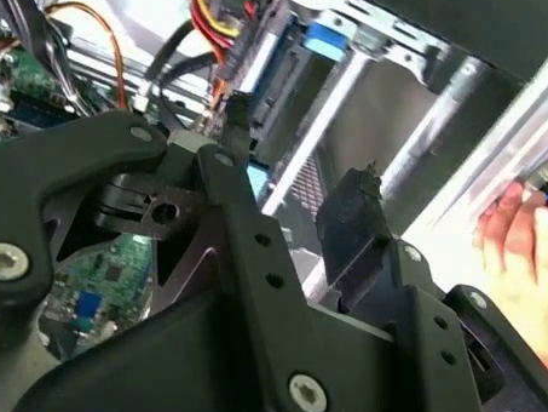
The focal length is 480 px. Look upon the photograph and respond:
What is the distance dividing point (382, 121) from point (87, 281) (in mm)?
327

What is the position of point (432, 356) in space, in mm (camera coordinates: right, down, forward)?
(27, 26, 83)

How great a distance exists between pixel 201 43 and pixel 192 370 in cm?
32.6

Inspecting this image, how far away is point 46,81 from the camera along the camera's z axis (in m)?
0.348

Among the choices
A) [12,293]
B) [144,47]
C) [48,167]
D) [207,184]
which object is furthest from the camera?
[144,47]

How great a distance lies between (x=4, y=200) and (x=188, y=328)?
1.34 inches

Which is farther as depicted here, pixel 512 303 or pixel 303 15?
pixel 512 303

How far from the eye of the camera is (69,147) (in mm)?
89

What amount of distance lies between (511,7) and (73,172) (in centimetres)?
17.7

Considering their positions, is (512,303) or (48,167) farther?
(512,303)

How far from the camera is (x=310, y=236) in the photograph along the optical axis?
286 mm

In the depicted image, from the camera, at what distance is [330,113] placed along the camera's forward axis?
0.227 m

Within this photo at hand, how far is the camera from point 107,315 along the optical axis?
0.481 metres

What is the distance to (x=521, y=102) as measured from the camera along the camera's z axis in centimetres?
40.2

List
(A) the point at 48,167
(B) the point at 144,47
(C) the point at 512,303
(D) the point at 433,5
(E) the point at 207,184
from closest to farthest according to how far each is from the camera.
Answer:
(A) the point at 48,167 → (E) the point at 207,184 → (D) the point at 433,5 → (B) the point at 144,47 → (C) the point at 512,303

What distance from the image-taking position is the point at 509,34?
0.625 ft

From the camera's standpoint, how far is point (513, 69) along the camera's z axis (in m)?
0.198

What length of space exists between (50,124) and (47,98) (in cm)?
2.4

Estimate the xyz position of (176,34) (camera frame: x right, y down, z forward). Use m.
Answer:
(-0.063, -0.110, 0.303)

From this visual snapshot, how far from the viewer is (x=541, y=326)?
0.484 m

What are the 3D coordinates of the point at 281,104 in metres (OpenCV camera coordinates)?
(0.003, -0.048, 0.225)

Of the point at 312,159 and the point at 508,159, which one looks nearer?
the point at 312,159
